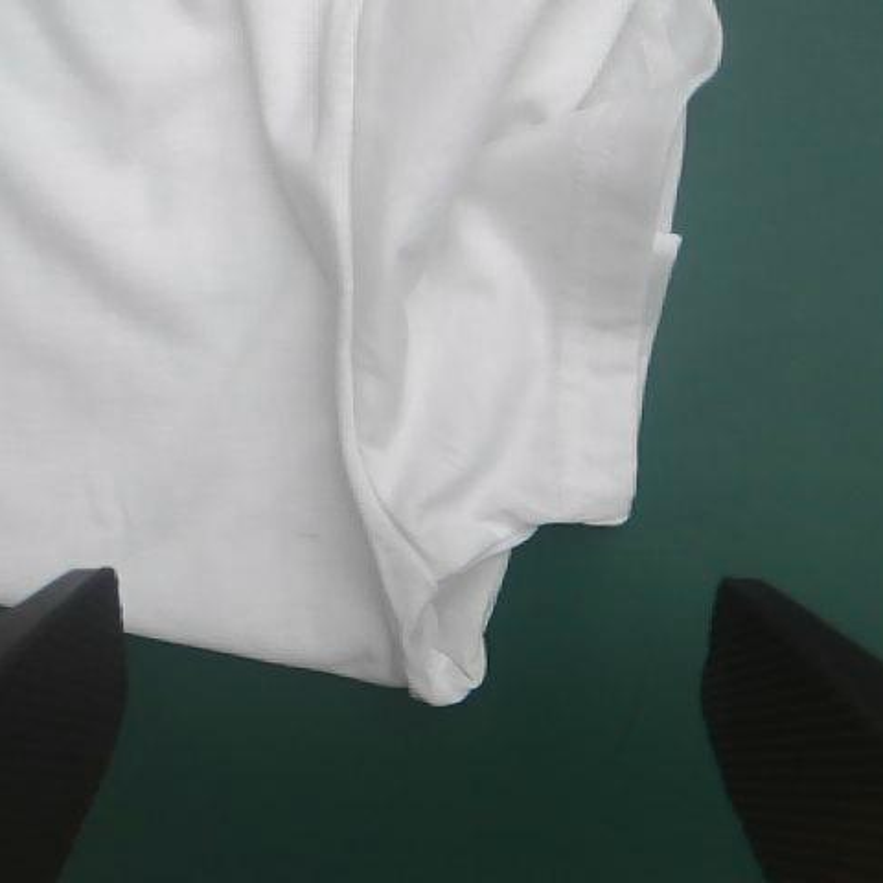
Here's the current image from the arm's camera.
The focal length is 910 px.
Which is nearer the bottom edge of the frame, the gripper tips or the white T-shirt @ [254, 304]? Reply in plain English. The gripper tips are closer to the bottom edge than the white T-shirt @ [254, 304].
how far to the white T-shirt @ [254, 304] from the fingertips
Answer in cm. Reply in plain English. Around 15.8 cm to the white T-shirt.
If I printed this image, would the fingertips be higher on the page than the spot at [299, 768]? Yes.
